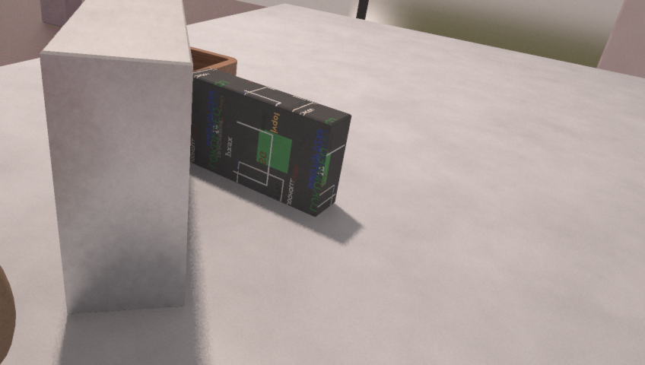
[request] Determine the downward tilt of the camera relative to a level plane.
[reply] approximately 27°
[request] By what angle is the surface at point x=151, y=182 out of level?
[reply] approximately 90°
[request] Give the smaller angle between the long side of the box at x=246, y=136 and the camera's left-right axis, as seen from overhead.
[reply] approximately 30°
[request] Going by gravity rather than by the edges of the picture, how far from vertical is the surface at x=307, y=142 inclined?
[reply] approximately 0°
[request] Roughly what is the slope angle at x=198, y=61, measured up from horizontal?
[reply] approximately 90°
